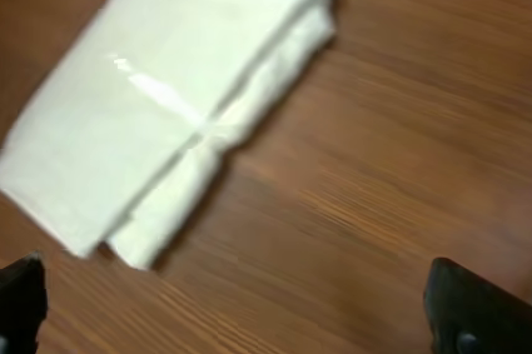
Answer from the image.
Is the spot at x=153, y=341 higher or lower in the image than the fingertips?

Lower.

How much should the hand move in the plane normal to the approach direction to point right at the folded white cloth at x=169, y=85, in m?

0.059 m left, then 0.043 m down.

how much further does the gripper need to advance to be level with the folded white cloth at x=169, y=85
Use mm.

260 mm.

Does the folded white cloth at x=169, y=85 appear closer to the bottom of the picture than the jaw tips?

No.

